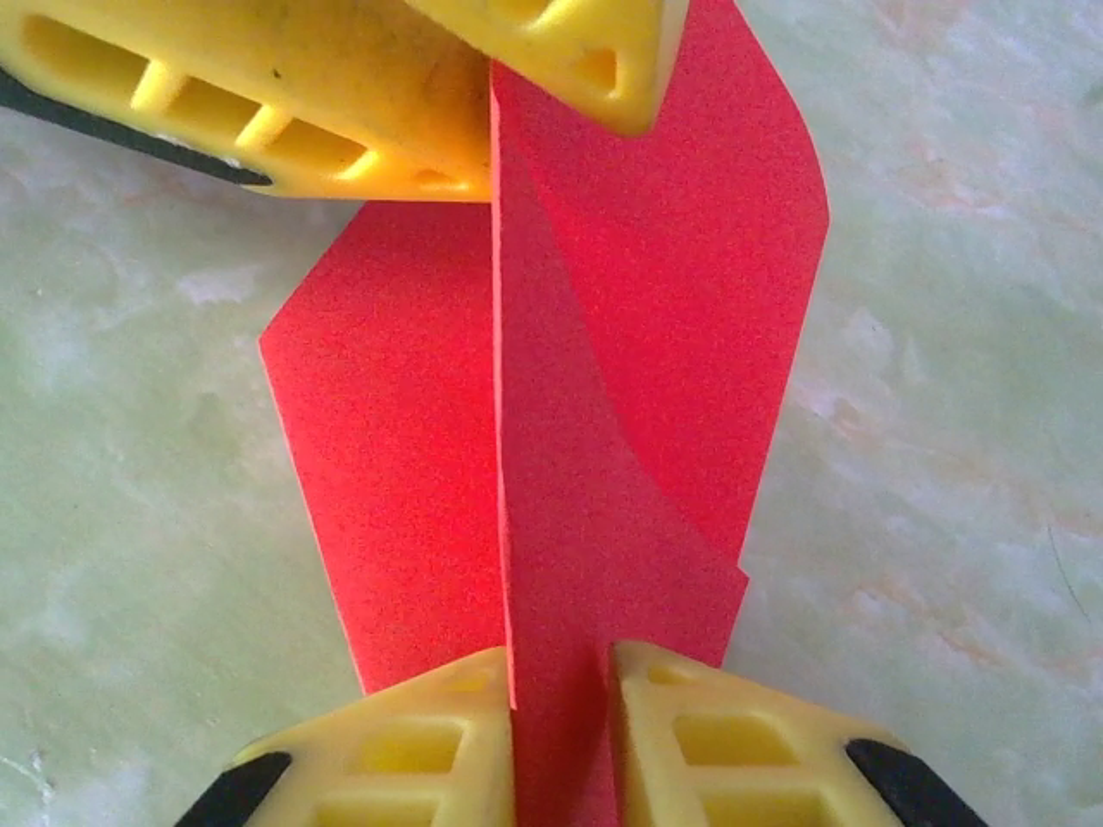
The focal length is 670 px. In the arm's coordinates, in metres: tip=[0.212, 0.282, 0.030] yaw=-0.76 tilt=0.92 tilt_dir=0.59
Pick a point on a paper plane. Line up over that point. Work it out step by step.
Paper plane: pixel (416, 466)
Going straight down, the gripper lands at: (568, 677)
Gap right in the picture ≈ -0.022 m
Gap up in the picture ≈ 0.037 m
Picture right, in the arm's axes = (cos(yaw), sin(yaw)) = (cos(-0.76), sin(-0.76)) = (0.725, -0.689)
Picture up, in the arm's axes = (-sin(yaw), cos(yaw)) = (0.689, 0.725)
Move = gap right × picture right + gap up × picture up = -0.022 × (0.725, -0.689) + 0.037 × (0.689, 0.725) = (0.010, 0.042) m
New position = tip + move = (0.212, 0.282) + (0.010, 0.042) = (0.222, 0.324) m
Length of the move = √(0.010² + 0.042²) = 0.043 m
Lined up before moving (within 0.02 m)? 0.043 ≥ 0.02, so no
